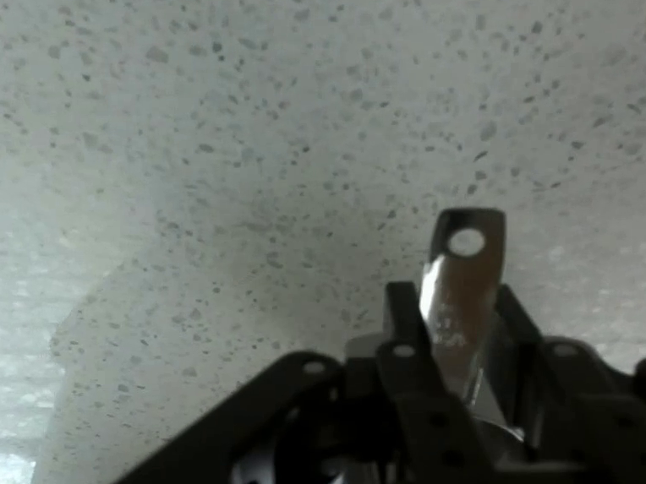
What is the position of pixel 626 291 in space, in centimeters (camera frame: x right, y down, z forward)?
(10.9, 1.8, 22.0)

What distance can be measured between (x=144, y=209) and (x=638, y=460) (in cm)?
15.6

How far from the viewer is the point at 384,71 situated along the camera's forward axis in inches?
6.73

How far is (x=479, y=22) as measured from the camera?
0.163m

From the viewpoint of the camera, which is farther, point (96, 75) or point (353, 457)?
point (96, 75)

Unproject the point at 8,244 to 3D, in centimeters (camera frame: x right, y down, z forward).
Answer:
(-10.3, 0.1, 20.5)

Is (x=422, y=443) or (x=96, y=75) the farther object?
(x=96, y=75)

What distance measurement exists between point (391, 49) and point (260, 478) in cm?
11.6

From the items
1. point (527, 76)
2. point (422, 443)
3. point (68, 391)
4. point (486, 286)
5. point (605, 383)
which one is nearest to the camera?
point (422, 443)

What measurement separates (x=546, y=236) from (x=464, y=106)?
5.7 cm

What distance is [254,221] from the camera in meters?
0.201

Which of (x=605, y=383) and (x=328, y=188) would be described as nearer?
(x=605, y=383)

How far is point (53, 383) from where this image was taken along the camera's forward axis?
246mm

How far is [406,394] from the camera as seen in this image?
0.105m

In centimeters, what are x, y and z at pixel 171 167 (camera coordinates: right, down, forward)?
(-4.6, -2.2, 18.9)

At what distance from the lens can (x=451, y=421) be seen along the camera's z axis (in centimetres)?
9.6

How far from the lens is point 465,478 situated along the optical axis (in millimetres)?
83

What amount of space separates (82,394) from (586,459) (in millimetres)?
211

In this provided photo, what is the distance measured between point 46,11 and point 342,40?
7.6cm

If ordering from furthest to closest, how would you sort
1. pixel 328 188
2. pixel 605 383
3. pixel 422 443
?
1. pixel 328 188
2. pixel 605 383
3. pixel 422 443

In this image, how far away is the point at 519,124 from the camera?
18.0 cm

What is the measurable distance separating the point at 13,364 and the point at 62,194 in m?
0.086

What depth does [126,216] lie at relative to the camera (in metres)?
0.199
